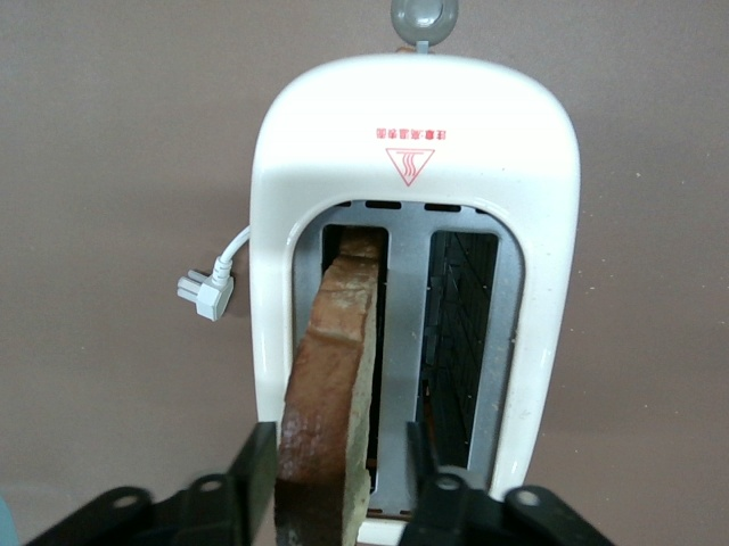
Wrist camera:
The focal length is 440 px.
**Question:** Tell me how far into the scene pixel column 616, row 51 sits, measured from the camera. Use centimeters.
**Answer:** 28.1 cm.

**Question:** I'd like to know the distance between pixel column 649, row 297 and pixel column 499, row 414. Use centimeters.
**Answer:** 21.8 cm.

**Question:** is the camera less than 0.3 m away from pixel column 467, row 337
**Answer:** Yes.

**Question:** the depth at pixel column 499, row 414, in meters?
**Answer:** 0.186 m.

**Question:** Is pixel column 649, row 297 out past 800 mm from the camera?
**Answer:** No.

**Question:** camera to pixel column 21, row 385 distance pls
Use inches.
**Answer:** 15.6 in.

